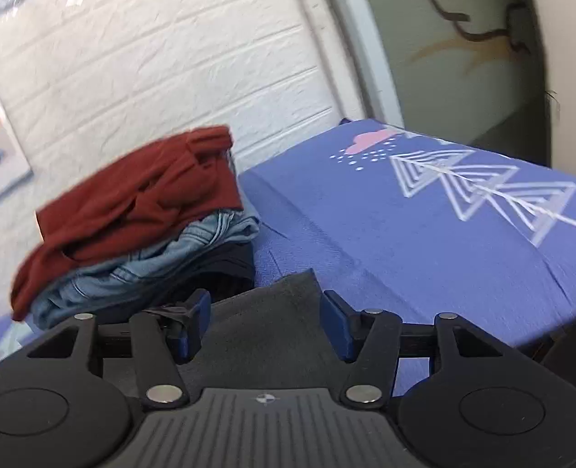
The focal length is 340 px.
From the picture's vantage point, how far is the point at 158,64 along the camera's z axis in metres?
0.40

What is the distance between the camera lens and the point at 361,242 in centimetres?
25.5

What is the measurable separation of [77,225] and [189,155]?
10.8 cm

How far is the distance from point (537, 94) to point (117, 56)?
3.605 ft

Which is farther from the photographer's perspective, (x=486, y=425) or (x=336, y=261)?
(x=336, y=261)

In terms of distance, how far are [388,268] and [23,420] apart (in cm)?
21.6

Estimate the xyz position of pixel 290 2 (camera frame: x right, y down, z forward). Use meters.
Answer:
(0.010, -0.361, 0.444)

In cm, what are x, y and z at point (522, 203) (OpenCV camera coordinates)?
(17.6, -1.9, 21.0)

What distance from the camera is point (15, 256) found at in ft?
1.30

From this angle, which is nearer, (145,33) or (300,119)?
(145,33)

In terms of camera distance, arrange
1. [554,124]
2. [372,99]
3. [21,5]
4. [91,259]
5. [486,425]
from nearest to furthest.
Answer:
[486,425] < [91,259] < [21,5] < [372,99] < [554,124]

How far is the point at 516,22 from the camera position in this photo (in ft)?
2.12

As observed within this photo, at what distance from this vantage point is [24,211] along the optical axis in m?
0.39

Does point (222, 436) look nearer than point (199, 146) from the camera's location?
Yes

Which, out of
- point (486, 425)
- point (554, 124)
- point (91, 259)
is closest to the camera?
point (486, 425)

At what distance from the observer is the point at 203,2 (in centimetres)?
39.4

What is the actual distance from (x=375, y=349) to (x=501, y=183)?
0.764 feet

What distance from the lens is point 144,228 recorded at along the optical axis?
23.8 centimetres

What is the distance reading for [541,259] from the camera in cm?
16.8

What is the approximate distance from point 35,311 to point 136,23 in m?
0.38

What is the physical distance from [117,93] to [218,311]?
0.36 meters

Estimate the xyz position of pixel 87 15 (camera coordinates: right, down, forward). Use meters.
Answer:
(-0.269, -0.295, 0.332)

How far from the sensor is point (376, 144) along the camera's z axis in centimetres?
37.5
